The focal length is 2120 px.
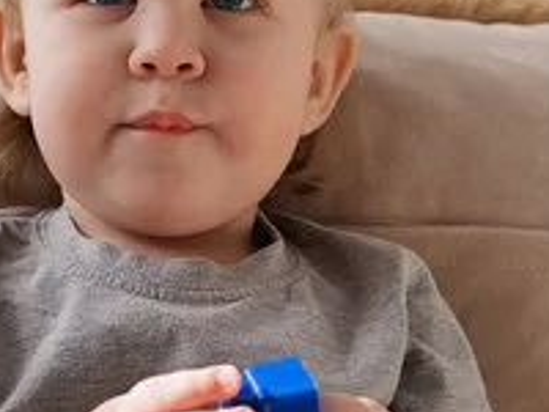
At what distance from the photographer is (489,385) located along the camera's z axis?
1225mm

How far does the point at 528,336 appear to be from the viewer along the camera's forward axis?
4.05 ft

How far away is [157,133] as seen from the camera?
1.09 meters

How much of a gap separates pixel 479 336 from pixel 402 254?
8cm

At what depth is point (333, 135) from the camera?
1266 mm

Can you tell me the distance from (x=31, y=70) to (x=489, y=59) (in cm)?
31

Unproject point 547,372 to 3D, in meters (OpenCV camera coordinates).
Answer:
(0.16, 0.10, 1.23)

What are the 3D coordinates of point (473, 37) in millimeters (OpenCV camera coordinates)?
(123, -104, 1316)

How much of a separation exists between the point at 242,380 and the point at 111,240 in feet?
0.99

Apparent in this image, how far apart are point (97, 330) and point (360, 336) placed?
0.15m

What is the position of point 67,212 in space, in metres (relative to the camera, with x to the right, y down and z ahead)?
(-0.12, 0.00, 1.18)

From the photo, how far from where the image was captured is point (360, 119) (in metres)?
1.27

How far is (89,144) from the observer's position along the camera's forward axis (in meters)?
1.11

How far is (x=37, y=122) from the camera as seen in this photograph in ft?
3.70

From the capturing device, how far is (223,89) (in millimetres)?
1102

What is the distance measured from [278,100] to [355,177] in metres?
0.15

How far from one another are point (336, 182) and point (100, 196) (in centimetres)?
20

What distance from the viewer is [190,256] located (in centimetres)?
116
